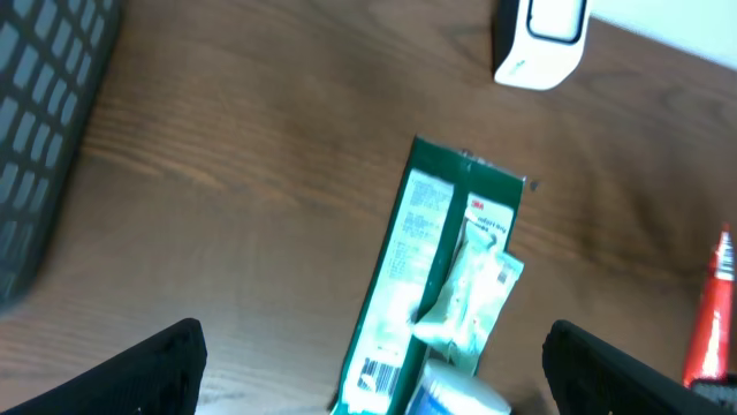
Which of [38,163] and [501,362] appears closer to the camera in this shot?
[38,163]

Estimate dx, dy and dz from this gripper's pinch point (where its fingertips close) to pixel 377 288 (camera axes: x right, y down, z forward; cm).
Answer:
(0.7, 4.7, 28.0)

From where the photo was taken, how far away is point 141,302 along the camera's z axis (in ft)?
1.094

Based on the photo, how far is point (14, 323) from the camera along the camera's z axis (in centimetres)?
30.9

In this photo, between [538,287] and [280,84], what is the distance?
1.202 ft

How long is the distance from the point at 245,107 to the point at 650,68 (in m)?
0.558

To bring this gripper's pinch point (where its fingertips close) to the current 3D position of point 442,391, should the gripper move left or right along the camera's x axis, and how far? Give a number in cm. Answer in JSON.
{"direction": "right", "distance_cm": 6.0}

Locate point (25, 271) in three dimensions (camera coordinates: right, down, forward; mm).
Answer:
(-281, 51, 301)

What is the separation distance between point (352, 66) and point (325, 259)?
21.8 cm

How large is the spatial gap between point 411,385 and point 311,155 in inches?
9.90

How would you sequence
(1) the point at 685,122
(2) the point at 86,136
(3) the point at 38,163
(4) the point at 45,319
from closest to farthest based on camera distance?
(3) the point at 38,163, (4) the point at 45,319, (2) the point at 86,136, (1) the point at 685,122

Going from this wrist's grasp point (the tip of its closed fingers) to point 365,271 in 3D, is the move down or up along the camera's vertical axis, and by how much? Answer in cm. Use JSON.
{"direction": "down", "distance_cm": 3.1}

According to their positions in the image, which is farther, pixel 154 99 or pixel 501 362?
pixel 501 362

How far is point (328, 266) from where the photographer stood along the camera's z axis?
37.8cm

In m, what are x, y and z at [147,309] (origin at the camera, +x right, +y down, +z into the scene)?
(-0.201, 0.091, 0.334)

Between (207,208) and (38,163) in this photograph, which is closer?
(38,163)

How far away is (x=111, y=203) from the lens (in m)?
0.341

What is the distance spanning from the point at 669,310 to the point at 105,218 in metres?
0.644

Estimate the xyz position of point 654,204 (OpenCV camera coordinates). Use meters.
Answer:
(0.376, -0.005, 0.490)

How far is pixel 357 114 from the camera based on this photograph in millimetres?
413

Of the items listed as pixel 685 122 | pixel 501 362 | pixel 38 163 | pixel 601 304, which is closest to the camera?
pixel 38 163

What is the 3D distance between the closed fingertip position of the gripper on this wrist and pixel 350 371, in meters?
0.290

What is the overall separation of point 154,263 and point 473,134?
1.193 ft

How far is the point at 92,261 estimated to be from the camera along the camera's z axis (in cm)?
33.0

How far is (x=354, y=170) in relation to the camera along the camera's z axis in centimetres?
40.1

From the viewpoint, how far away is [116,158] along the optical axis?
348 mm

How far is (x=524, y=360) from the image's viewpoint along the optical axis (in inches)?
16.15
